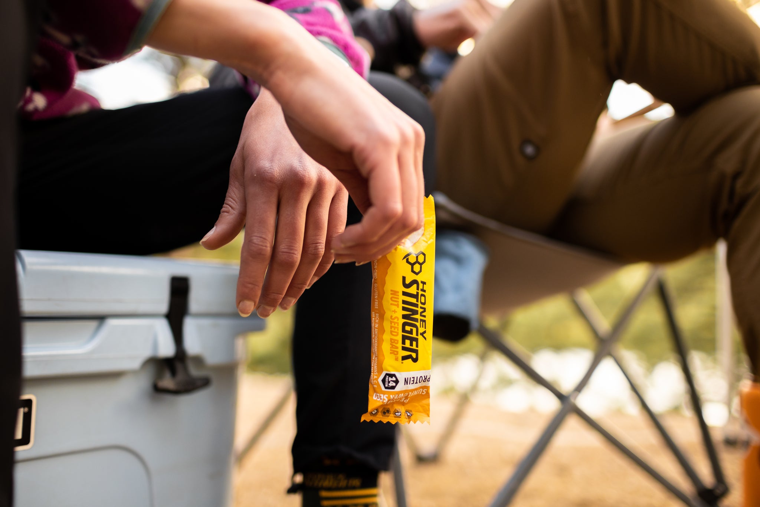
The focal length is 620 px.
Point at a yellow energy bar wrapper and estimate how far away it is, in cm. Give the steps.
Location: (403, 328)
Edge pixels: (393, 421), (427, 198)
Size in the image = √((427 − 393)² + (421 − 198)²) = 226 px
Physical size ≈ 15.2 cm
Depth = focal length × physical size ÷ size in the image = 620 × 15.2 ÷ 226 = 41.7 cm
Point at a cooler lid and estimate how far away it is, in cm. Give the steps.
Location: (118, 285)
Edge pixels: (19, 282), (235, 288)
Size in the image = √((235 − 19)² + (288 − 282)²) = 216 px
Physical size ≈ 18.7 cm
Depth = focal length × physical size ÷ size in the image = 620 × 18.7 ÷ 216 = 53.7 cm
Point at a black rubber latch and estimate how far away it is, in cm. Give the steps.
Location: (180, 356)
Edge pixels: (179, 277), (180, 393)
Size in the image = √((180 − 179)² + (393 − 277)²) = 116 px
Physical size ≈ 11.0 cm
Depth = focal length × physical size ÷ size in the image = 620 × 11.0 ÷ 116 = 58.8 cm
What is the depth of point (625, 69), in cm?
67.6
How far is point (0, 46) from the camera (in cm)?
29.6
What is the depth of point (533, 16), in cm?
67.9
